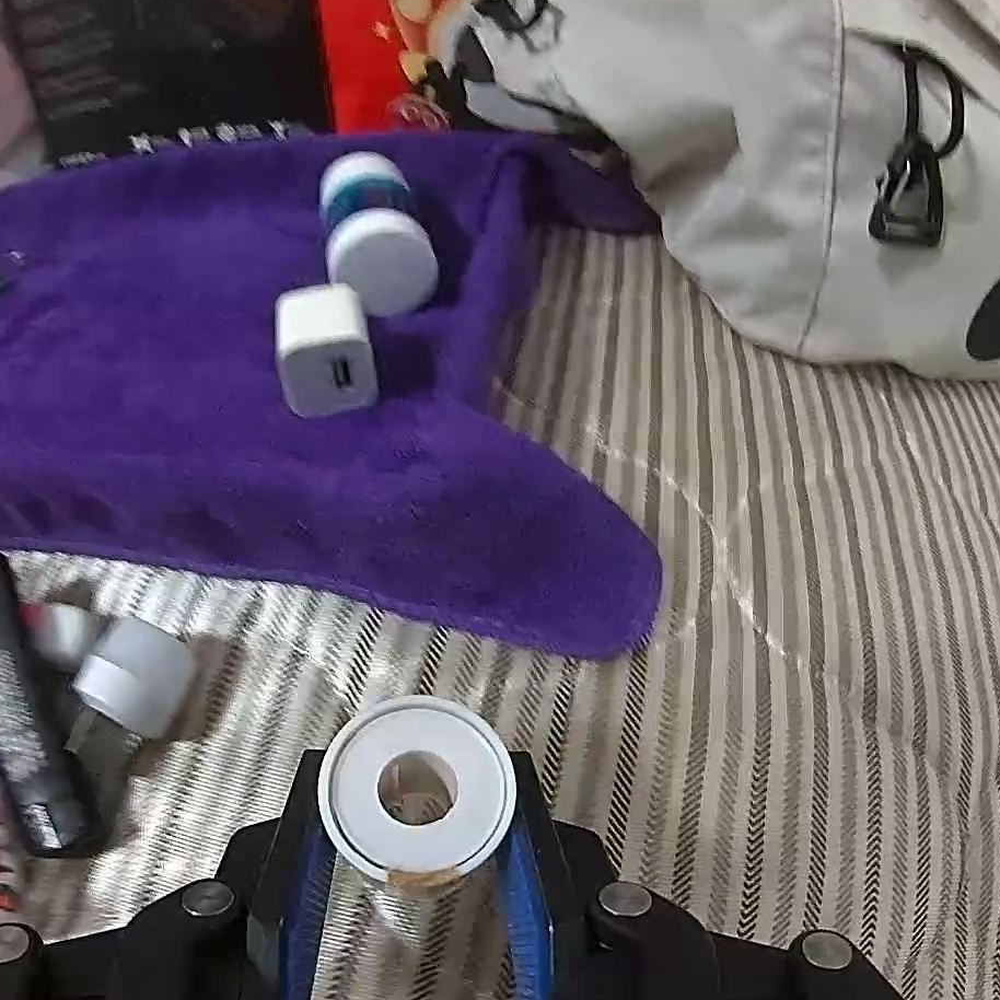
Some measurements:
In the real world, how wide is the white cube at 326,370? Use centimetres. 2.6
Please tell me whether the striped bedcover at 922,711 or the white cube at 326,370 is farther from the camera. white cube
